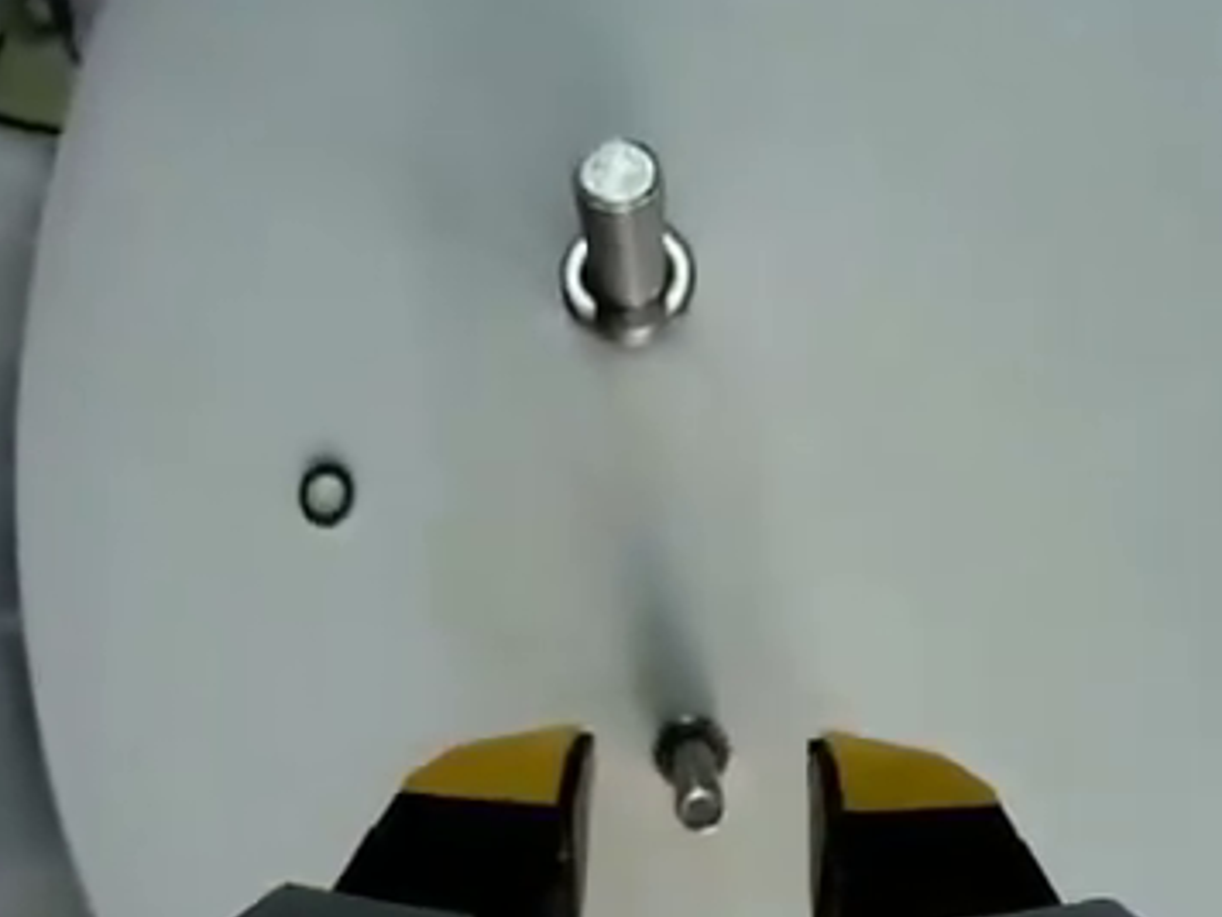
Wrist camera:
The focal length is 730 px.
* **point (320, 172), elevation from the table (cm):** 0.0
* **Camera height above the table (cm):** 19.3
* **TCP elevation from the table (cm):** 5.6
